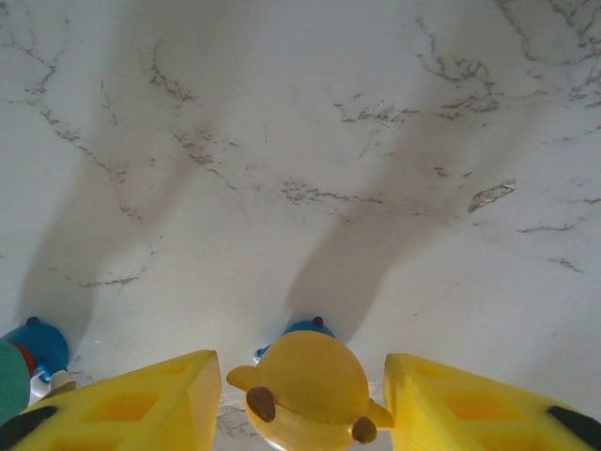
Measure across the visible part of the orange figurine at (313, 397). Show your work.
Physical size ≈ 2.7 cm
Edges: (261, 435), (359, 364)
Size in the image = √((359 - 261)² + (435 - 364)²) = 121 px
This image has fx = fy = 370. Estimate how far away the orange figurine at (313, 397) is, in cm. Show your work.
Depth = focal length · physical size / size in the image = 370 · 2.7 / 121 = 8.3 cm
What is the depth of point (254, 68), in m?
0.108
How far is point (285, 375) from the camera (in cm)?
8.3
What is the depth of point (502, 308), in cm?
11.7
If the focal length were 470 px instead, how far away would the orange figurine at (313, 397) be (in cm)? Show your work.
Depth = focal length · physical size / size in the image = 470 · 2.7 / 121 = 10.5 cm
